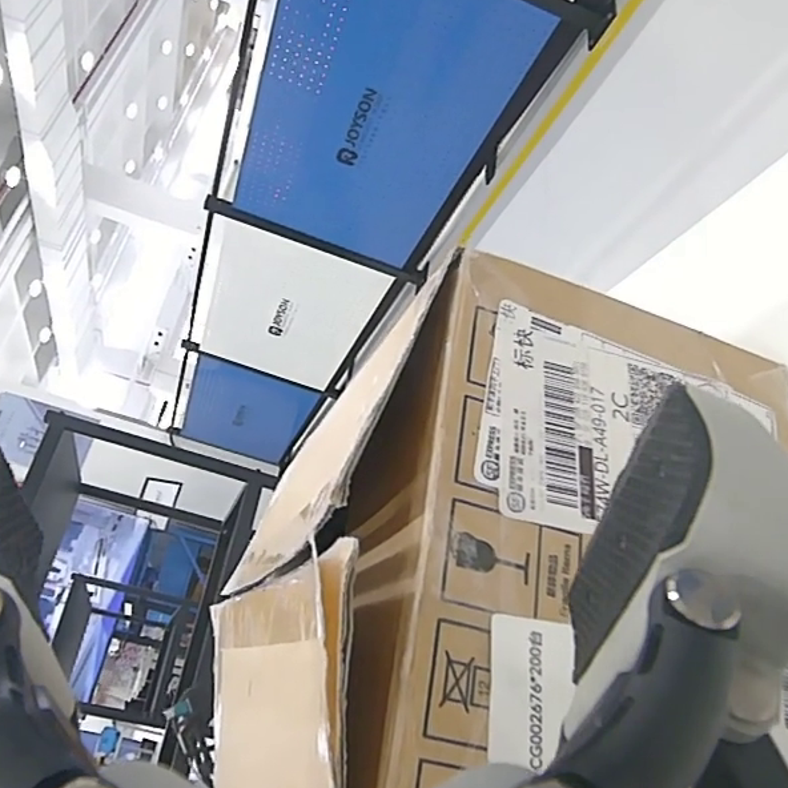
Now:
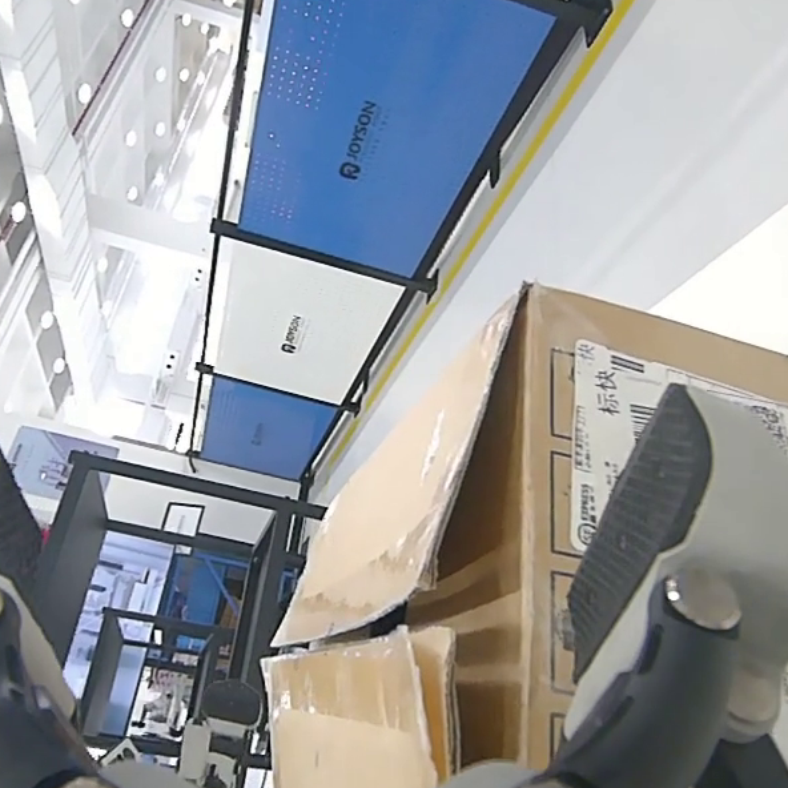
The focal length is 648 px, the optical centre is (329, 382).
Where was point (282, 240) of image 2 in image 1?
[276, 222]
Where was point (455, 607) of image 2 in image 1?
[376, 540]
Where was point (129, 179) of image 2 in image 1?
[128, 151]
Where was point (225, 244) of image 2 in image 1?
[219, 222]
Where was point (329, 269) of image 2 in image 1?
[321, 254]
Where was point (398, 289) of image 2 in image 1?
[388, 279]
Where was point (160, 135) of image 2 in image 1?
[162, 108]
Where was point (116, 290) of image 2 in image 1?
[107, 263]
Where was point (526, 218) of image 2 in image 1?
[518, 215]
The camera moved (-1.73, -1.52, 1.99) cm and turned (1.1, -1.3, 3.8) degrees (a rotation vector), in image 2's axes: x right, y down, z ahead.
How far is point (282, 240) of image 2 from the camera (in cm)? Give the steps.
Same point in image 1: (276, 222)
Lens distortion: small
With the camera's turn undone = (276, 222) rotated by (-1.1, 1.3, -3.8) degrees = (281, 239)
Shift in x = 281 - 282 = -1 px, too small to triangulate
Depth ≈ 310.2 cm
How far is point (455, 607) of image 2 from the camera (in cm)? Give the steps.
Same point in image 1: (376, 540)
Lens distortion: small
With the camera's turn undone = (376, 540) rotated by (-1.1, 1.3, -3.8) degrees = (402, 550)
Shift in y = 550 - 607 = -57 px
Pixels from centre = 550 - 382 = 168 px
Depth = (focal length * move down - pixels from centre * move ahead) / shift = (648 * (-1.52) - 168 * 1.99) / (-57) = (-984.96 - 334.32) / (-57) = -1319.28 / (-57) = 23.1 cm
